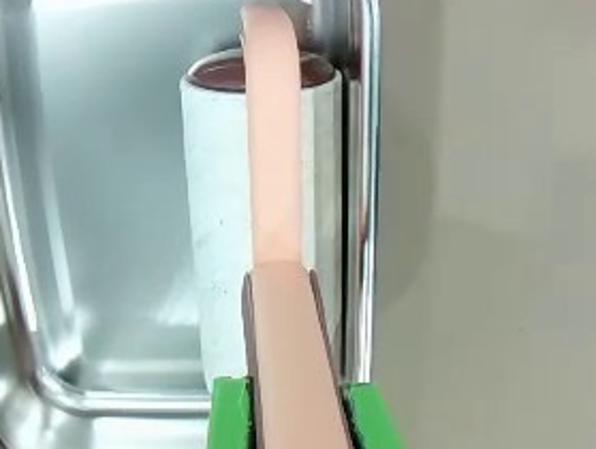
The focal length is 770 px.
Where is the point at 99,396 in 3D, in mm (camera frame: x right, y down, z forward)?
(-74, 64, 278)

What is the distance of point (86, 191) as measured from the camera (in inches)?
9.89

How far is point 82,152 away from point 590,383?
0.686ft

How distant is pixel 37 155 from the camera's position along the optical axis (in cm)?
24.6

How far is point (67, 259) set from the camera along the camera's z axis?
261 mm

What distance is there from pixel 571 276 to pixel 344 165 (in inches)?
4.24

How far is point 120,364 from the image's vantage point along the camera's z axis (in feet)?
0.910

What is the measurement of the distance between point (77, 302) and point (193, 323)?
0.042 metres

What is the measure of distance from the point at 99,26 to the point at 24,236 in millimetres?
77

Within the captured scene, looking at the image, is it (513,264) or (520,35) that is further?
(513,264)

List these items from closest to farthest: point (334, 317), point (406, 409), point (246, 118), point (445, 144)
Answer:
point (246, 118) → point (334, 317) → point (445, 144) → point (406, 409)

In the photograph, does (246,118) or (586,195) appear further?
(586,195)

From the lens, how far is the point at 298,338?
0.151m

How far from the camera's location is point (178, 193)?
0.827ft

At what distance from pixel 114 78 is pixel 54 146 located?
3.1 centimetres

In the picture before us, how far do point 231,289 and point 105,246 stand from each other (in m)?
0.065

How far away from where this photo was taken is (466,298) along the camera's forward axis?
27.1 centimetres

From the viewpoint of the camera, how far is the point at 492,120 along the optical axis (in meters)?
0.245

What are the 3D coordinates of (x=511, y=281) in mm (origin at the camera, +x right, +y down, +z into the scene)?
(76, 20, 268)

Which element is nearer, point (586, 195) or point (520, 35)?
point (520, 35)

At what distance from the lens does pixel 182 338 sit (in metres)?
0.273

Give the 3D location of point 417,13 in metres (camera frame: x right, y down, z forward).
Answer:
(0.037, -0.065, 0.232)

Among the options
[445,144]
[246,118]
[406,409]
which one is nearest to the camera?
[246,118]
